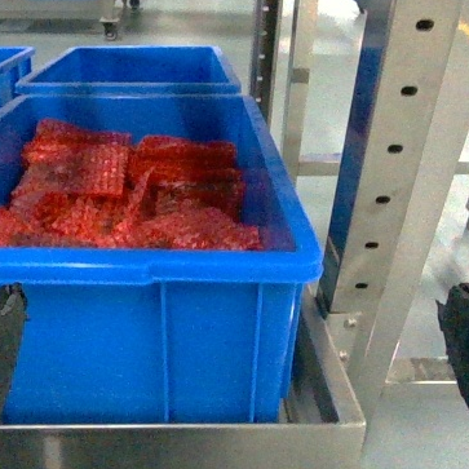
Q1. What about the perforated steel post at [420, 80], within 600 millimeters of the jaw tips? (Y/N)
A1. Y.

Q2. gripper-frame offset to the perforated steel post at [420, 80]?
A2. Right: 164 millimeters, down: 58 millimeters, forward: 300 millimeters.

